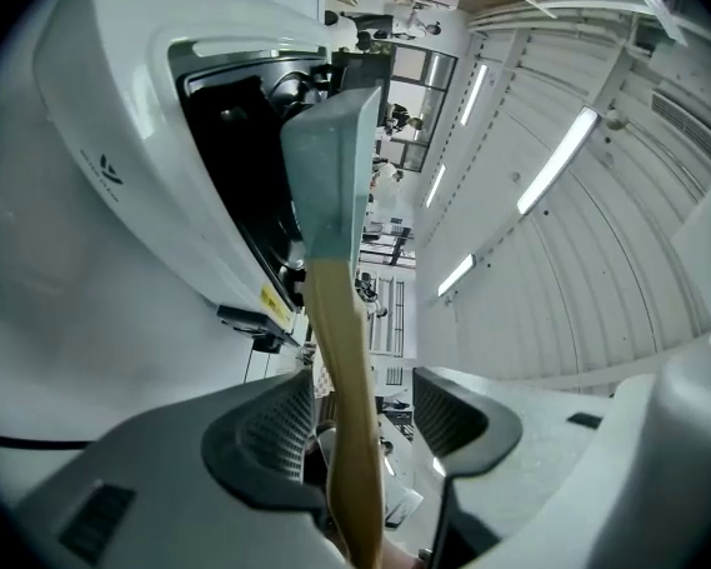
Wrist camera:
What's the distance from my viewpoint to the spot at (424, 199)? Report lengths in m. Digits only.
4.40

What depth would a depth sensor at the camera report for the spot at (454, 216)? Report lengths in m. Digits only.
3.54

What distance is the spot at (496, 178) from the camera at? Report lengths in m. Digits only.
2.23

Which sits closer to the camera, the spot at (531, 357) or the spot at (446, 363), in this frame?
spot at (531, 357)

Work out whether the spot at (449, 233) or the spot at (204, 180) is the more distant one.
spot at (449, 233)

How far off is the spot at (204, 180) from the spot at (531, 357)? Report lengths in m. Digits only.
2.51

